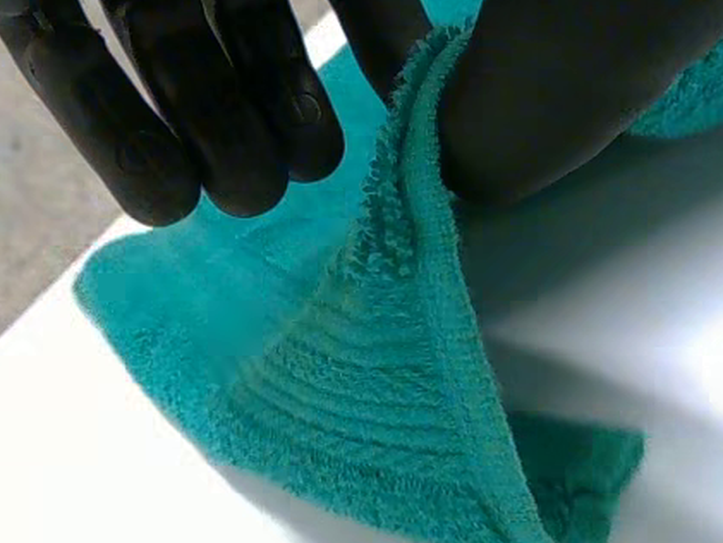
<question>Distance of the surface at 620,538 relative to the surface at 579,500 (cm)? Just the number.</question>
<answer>1.1</answer>
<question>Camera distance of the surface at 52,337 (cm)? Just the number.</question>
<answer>45.1</answer>
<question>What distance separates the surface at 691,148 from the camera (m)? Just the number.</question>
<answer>0.201</answer>
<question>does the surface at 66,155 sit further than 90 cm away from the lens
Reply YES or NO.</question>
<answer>NO.</answer>
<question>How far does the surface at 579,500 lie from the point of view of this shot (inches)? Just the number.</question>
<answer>5.8</answer>
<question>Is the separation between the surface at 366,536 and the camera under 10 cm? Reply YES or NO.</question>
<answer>NO.</answer>
